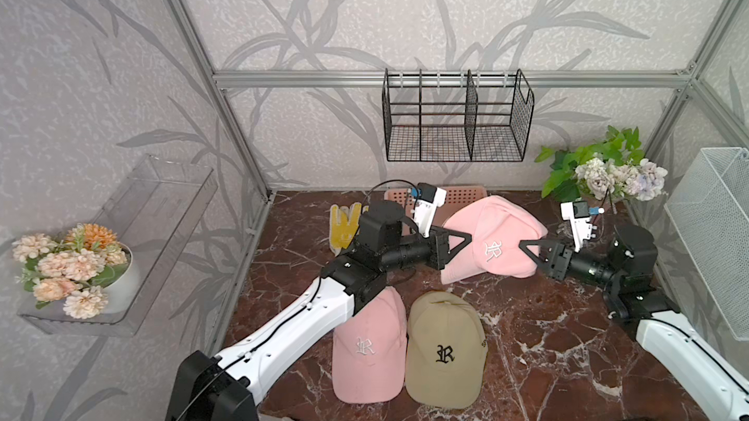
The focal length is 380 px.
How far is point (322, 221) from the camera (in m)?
1.153
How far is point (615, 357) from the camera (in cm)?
89.0
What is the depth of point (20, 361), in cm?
53.6
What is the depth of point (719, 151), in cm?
78.9
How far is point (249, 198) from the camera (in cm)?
120.6
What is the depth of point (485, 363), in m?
0.875
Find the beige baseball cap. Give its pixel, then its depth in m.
(447, 350), 0.831 m
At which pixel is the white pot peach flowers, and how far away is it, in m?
(88, 269), 0.518 m
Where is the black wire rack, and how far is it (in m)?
(426, 117), 1.058 m
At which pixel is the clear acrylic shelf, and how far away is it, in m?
(158, 211), 0.758 m
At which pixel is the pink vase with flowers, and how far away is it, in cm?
(606, 174), 85.2 cm
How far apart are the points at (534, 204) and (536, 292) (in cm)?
31.8
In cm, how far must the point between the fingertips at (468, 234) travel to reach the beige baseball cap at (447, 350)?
27.6
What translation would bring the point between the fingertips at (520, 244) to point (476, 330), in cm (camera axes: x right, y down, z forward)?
-7.3, 19.9, 10.8
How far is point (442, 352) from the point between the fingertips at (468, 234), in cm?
27.9
